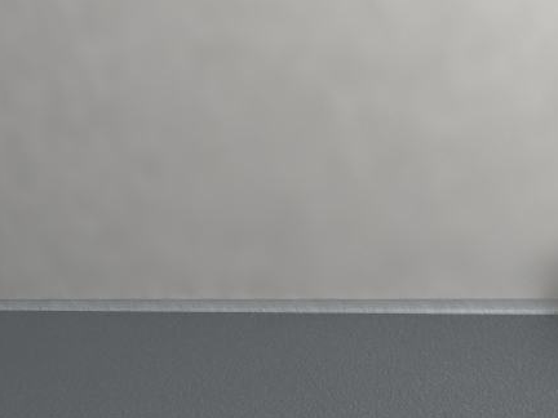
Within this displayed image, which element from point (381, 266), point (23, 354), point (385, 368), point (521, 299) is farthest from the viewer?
point (23, 354)

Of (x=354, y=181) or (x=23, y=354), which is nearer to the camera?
(x=354, y=181)

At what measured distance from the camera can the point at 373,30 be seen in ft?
9.47

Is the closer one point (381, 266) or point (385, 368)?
point (385, 368)

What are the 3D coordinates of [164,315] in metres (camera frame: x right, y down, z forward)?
(-0.35, 0.32, 3.49)

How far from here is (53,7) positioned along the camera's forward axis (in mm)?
3435

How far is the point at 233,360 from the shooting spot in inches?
117

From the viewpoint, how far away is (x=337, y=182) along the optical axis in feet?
10.1

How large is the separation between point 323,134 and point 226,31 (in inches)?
15.6

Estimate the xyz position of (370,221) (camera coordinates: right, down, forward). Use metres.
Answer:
(0.24, 0.03, 3.06)

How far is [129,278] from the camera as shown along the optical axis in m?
3.60

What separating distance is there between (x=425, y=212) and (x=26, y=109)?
139 centimetres

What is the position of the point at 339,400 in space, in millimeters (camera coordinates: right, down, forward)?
(134, 429, 2582)

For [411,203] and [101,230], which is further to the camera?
[101,230]

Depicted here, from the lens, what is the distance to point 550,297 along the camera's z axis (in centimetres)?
285

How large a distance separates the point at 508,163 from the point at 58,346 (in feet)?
4.75

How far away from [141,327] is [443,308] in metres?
0.94

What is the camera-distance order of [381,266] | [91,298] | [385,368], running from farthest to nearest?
[91,298]
[381,266]
[385,368]

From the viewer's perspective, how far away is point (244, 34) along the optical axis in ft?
10.2

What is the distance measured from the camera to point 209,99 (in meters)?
3.23

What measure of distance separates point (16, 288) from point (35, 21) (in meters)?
0.96

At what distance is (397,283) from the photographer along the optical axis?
3078 mm

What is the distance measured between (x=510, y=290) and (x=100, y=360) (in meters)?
1.14
